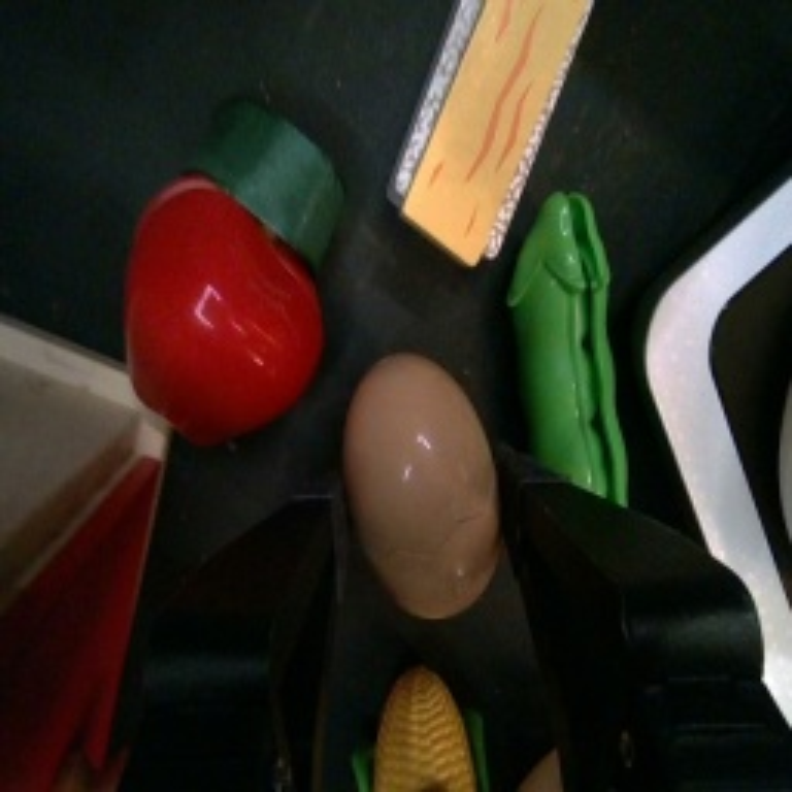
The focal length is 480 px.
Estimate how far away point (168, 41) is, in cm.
15.8
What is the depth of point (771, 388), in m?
0.175
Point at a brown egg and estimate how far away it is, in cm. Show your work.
Location: (419, 471)
Endpoints: (351, 498), (494, 472)
Size in pixels = sqrt((494 - 351)^2 + (498 - 472)^2) = 145 px
Real size: about 3.9 cm
Distance from the camera = focal length * real size / size in pixels = 480 * 3.9 / 145 = 12.9 cm
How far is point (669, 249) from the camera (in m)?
0.192
